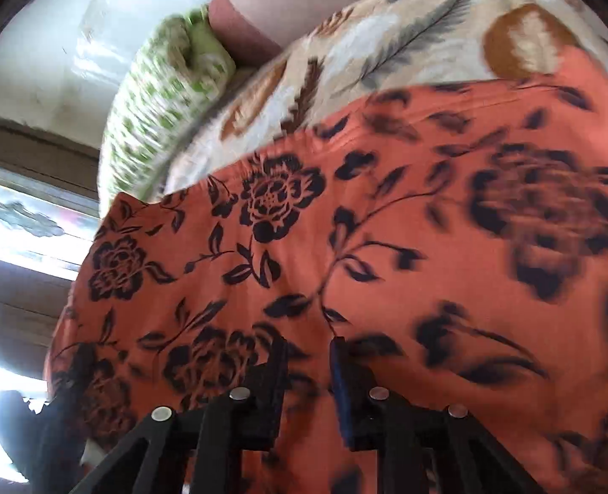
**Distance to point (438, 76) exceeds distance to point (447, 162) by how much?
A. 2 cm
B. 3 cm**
B.

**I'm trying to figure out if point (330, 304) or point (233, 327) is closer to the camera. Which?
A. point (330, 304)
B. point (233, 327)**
A.

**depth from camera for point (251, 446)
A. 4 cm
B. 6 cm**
B.

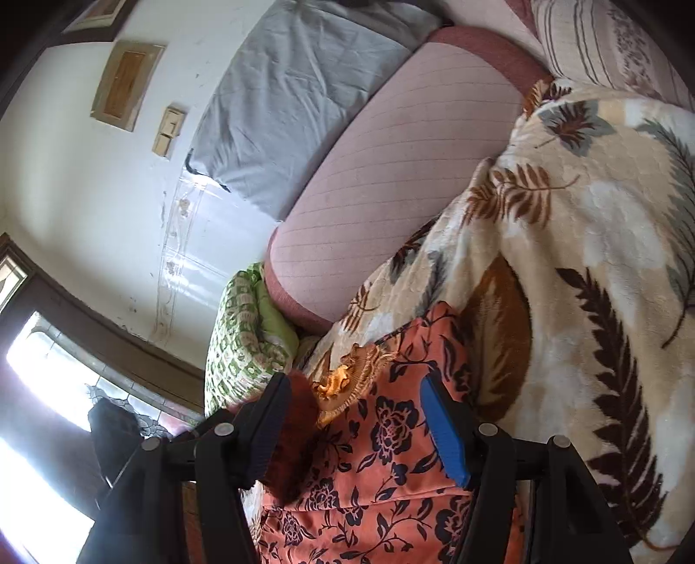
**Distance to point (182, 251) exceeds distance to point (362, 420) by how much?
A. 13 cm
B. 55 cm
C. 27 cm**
B.

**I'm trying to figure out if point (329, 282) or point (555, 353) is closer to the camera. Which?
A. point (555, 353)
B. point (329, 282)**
A.

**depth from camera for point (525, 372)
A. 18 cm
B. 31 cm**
A.

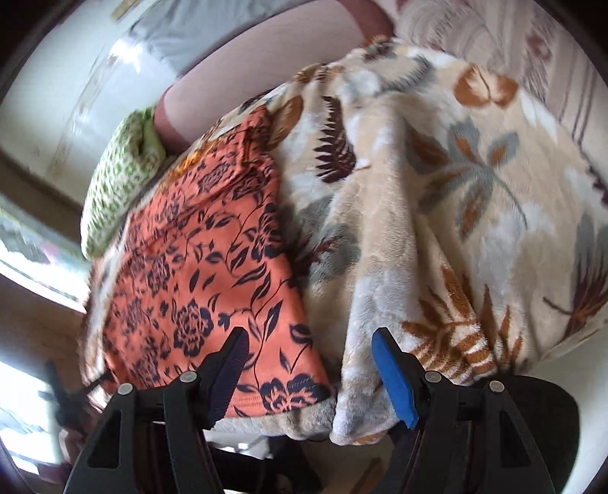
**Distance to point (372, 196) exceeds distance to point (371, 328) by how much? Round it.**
3 cm

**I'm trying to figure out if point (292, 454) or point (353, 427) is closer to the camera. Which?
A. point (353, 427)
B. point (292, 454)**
A.

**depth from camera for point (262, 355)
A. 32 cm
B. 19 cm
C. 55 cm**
B.

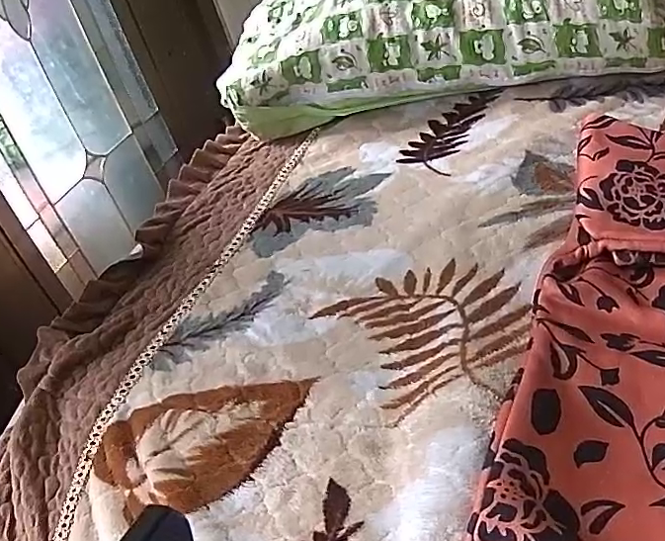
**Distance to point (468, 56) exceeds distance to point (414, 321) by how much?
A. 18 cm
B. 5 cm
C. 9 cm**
A.

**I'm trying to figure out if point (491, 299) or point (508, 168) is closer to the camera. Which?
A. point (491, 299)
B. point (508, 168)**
A.

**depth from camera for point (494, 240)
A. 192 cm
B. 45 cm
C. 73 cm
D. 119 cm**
B.

